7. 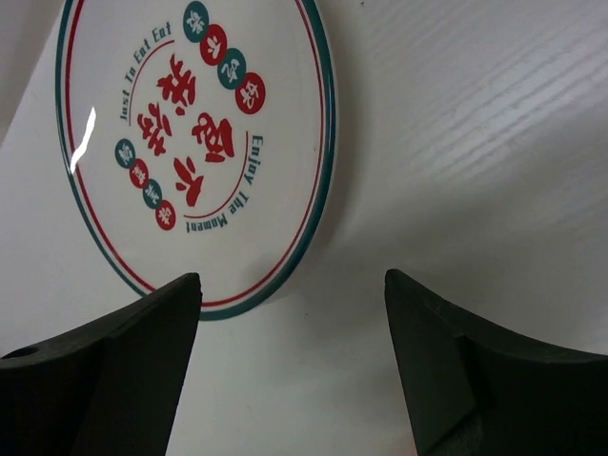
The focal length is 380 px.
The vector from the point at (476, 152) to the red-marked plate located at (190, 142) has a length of 14.5 centimetres.
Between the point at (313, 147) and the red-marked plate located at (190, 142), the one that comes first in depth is the point at (313, 147).
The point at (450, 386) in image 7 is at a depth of 8.1 centimetres.
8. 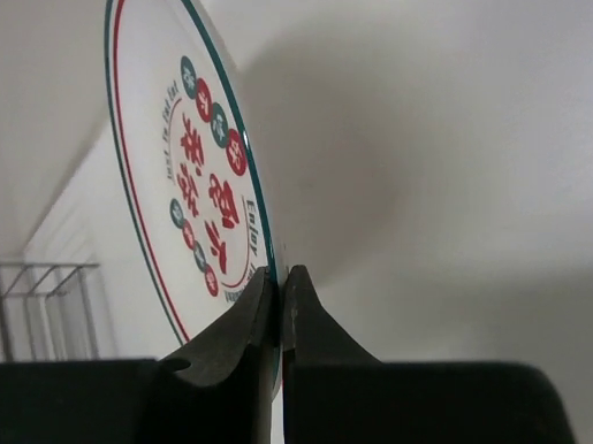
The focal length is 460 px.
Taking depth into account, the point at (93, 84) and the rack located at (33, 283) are 63.6 centimetres apart.
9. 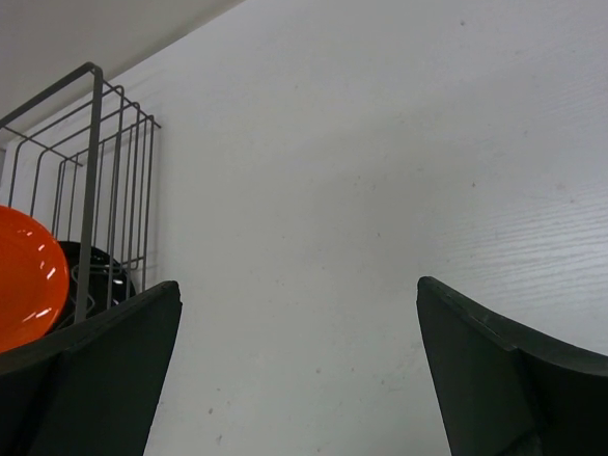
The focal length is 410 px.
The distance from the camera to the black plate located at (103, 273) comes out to 46.6 centimetres.
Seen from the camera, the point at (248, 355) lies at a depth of 39.3 centimetres.
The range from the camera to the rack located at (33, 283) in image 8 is 89.8 centimetres.
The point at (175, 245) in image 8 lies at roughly 22.6 centimetres from the camera.
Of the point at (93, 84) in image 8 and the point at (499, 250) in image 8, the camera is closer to the point at (499, 250) in image 8.
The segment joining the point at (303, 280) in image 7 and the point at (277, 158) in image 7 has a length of 5.9 centimetres.
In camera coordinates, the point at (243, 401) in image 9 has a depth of 38.4 centimetres.
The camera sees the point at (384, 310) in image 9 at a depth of 33.5 centimetres.
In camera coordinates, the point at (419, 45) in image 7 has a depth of 13.2 centimetres.
